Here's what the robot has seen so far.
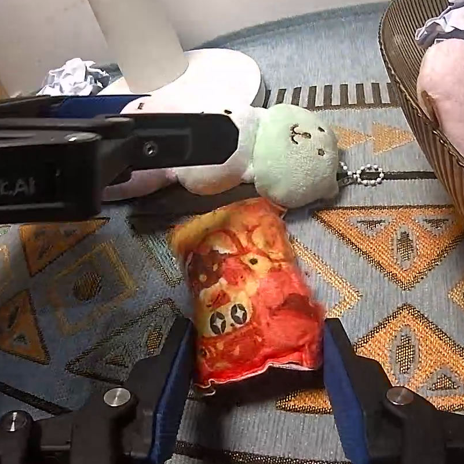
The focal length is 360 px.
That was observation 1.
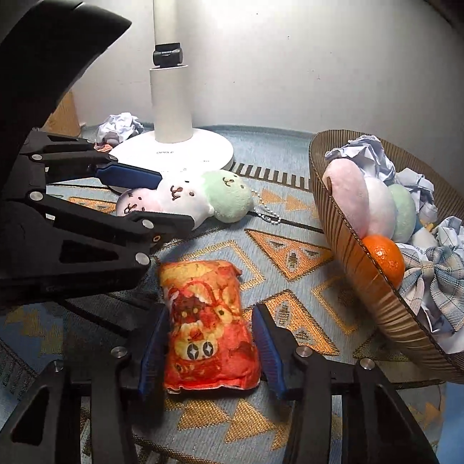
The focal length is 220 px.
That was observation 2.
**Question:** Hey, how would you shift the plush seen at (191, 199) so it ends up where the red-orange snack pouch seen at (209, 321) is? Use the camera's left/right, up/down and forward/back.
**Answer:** right: 1.3 centimeters, down: 7.5 centimeters, back: 5.6 centimeters

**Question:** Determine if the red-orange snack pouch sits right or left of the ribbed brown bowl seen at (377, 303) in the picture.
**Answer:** left

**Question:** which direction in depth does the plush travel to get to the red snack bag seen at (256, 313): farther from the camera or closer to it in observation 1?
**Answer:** farther

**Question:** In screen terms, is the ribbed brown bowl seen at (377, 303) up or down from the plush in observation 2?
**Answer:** down

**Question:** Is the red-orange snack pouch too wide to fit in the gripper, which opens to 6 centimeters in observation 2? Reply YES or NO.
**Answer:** NO

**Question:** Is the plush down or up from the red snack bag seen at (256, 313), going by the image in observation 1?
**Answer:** up

